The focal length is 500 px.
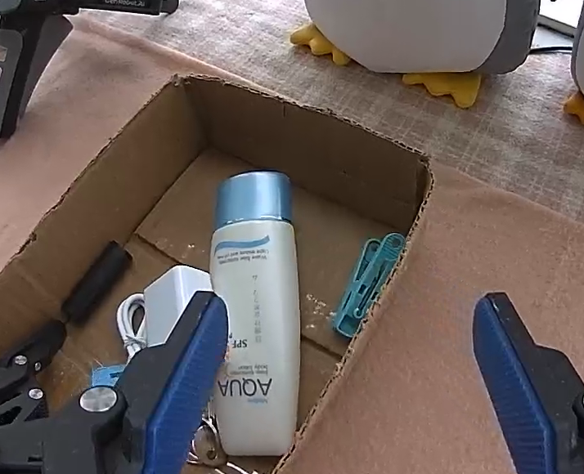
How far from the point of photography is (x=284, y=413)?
222mm

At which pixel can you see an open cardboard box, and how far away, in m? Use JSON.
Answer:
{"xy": [346, 136], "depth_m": 0.252}

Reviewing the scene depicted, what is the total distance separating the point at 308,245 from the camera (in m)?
0.285

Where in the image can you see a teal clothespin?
(366,282)

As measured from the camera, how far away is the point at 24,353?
0.785ft

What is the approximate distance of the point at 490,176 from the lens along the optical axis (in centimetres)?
29.7

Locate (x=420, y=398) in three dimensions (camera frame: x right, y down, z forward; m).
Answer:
(0.062, 0.082, 0.240)

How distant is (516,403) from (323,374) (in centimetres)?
17.3

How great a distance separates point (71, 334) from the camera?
0.280 metres

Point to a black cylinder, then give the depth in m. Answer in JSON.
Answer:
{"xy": [93, 282], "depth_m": 0.280}

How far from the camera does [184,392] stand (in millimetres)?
92

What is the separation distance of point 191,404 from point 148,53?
1.232 feet

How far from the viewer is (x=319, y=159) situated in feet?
0.913

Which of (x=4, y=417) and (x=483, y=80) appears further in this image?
(x=483, y=80)

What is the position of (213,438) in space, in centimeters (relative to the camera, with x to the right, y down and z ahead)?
(-4.0, 9.9, 23.3)

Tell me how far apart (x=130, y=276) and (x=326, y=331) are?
0.402 feet

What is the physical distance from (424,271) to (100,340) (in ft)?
0.620

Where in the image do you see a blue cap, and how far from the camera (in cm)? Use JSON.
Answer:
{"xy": [253, 199], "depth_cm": 26.0}

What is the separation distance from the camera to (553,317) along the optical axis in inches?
9.67

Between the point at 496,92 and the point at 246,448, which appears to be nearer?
the point at 246,448

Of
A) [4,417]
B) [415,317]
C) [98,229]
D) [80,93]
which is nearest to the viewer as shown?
[4,417]
